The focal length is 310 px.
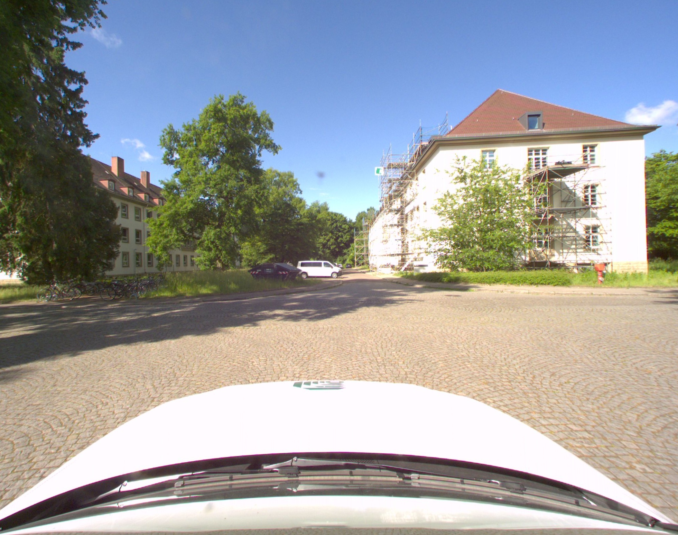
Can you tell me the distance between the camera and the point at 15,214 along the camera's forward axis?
738 inches

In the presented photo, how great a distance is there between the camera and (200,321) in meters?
8.46

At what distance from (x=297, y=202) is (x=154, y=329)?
54.9 m

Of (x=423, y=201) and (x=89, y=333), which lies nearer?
(x=89, y=333)

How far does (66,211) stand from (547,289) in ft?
98.7

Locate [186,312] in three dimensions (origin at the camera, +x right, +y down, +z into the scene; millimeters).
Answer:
(-5121, 1497, 10048)

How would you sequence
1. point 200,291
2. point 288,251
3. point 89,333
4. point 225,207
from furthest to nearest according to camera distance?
1. point 288,251
2. point 225,207
3. point 200,291
4. point 89,333

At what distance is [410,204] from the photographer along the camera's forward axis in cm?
4001

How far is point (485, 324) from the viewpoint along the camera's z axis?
7668 millimetres

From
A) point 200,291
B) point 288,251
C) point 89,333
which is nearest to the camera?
point 89,333

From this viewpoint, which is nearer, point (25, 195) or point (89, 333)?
point (89, 333)

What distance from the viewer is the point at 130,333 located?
276 inches

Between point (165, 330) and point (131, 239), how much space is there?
150 ft

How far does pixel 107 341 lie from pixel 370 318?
20.5ft

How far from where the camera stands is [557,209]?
2624 centimetres

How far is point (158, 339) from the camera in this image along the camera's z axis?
250 inches

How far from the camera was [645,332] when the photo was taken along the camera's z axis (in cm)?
670

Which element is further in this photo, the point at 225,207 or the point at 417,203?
the point at 417,203

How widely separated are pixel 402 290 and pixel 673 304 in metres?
9.55

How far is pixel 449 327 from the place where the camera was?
7.34 meters

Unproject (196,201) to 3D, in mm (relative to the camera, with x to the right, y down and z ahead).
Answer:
(-15923, -7234, 33442)

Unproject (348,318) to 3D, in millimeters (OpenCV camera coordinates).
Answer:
(204, 1369, 8599)

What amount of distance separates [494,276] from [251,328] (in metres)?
16.2
